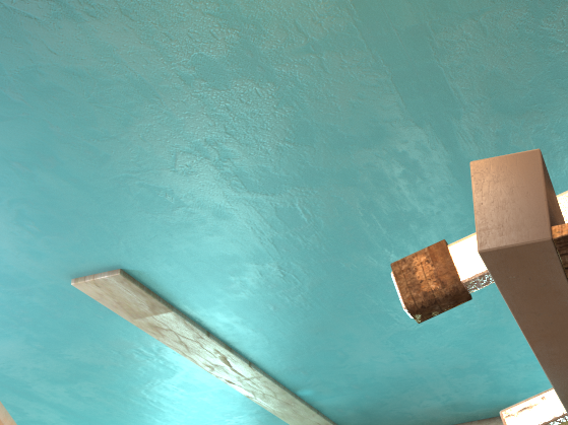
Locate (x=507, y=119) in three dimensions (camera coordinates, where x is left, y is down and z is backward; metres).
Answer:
(-1.19, -0.54, -4.81)

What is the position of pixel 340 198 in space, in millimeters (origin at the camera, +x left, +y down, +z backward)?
(-331, -92, -5528)

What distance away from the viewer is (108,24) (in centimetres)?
448

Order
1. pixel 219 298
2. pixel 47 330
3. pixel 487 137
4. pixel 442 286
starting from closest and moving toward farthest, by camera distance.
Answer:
pixel 442 286
pixel 487 137
pixel 219 298
pixel 47 330

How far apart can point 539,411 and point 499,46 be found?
191 cm

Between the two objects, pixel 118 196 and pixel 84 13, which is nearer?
pixel 84 13

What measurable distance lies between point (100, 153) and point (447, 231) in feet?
6.79

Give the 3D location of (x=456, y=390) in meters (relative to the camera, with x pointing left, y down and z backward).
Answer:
(-1.58, 1.67, -8.15)

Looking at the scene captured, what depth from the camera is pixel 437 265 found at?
8.00 ft

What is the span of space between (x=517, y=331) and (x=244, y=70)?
3.57 meters

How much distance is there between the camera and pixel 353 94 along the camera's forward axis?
4741mm

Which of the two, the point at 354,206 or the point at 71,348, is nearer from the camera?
the point at 354,206

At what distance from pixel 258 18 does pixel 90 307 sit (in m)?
3.11

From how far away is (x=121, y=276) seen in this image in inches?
248

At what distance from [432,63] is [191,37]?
111 centimetres

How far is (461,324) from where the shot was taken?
6.96 metres

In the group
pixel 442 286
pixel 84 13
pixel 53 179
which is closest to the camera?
pixel 442 286

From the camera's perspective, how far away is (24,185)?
5557 millimetres

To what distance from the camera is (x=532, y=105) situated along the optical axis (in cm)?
471

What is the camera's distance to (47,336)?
716cm

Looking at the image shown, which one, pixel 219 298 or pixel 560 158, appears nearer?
pixel 560 158

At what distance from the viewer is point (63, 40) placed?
458 cm

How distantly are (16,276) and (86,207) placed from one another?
3.26 ft
